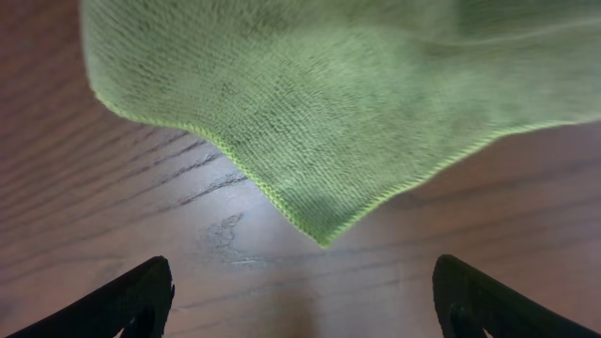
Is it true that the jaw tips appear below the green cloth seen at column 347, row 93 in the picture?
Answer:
Yes.
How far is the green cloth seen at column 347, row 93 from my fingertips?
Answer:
0.070 m.
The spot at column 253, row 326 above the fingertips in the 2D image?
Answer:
No.
